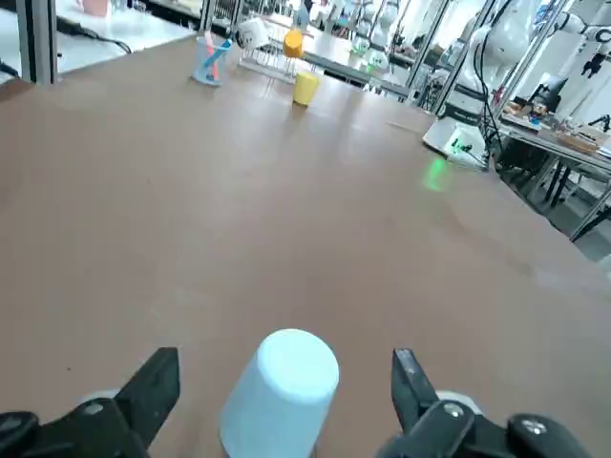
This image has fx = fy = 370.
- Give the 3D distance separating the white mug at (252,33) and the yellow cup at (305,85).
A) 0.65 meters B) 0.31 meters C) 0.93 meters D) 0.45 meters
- B
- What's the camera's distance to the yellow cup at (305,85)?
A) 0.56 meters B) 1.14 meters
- B
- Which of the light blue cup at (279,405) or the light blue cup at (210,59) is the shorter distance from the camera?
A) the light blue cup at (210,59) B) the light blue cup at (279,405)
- B
